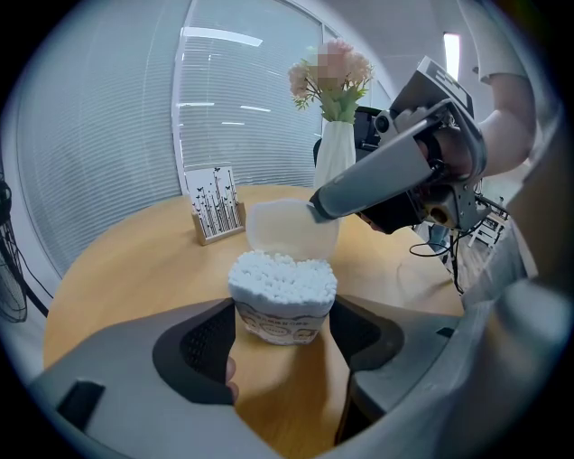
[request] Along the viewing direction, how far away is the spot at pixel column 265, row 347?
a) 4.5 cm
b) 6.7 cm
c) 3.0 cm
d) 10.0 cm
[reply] d) 10.0 cm
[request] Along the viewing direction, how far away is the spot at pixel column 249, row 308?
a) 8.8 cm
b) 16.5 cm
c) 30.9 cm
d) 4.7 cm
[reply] a) 8.8 cm
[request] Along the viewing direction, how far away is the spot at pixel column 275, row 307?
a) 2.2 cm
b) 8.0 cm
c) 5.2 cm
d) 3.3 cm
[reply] b) 8.0 cm
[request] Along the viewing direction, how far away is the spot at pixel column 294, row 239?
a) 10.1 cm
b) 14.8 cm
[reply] a) 10.1 cm
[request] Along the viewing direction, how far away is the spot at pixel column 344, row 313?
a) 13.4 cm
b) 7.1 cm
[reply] b) 7.1 cm
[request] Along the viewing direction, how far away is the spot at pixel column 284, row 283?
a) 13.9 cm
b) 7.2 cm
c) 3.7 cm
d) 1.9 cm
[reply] b) 7.2 cm
